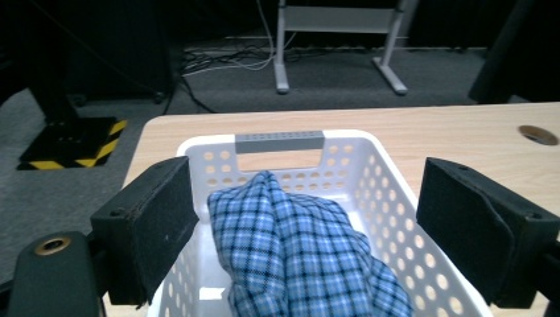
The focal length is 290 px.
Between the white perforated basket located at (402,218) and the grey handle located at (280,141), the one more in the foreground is the white perforated basket.
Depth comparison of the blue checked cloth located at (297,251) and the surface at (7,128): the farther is the surface at (7,128).
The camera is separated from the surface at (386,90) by 183.6 cm.
